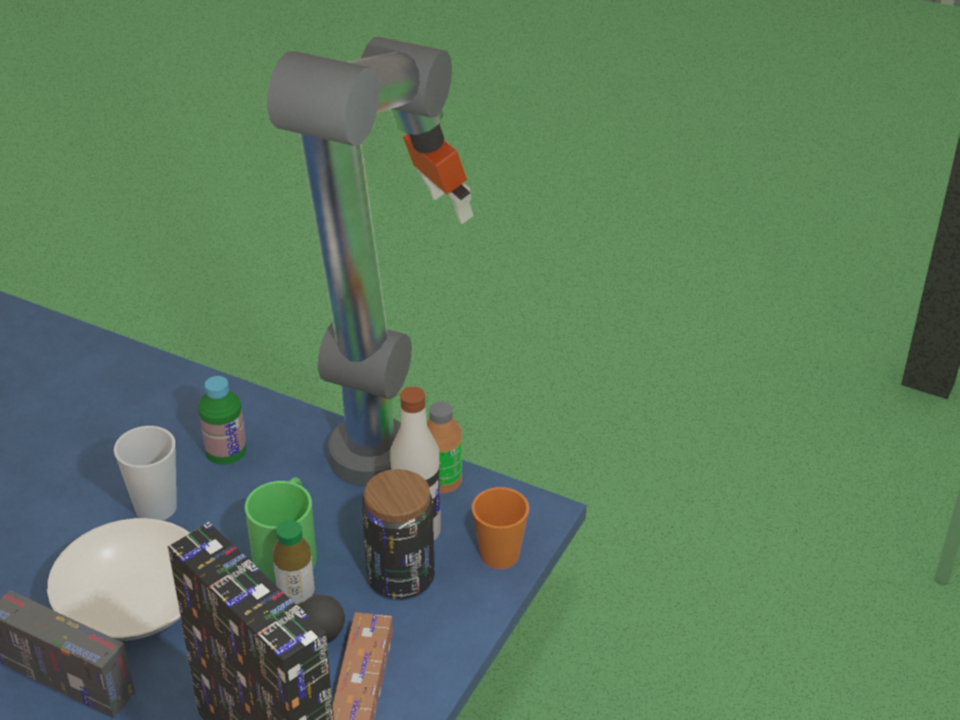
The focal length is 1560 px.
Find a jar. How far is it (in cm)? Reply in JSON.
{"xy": [398, 534], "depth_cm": 183.9}
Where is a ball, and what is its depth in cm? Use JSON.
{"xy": [325, 614], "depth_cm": 183.5}
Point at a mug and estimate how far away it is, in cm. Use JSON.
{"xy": [273, 511], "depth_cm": 196.4}
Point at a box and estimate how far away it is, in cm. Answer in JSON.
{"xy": [246, 637], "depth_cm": 154.5}
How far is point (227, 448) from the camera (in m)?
2.083
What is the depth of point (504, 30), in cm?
457.2
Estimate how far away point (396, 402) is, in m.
3.325
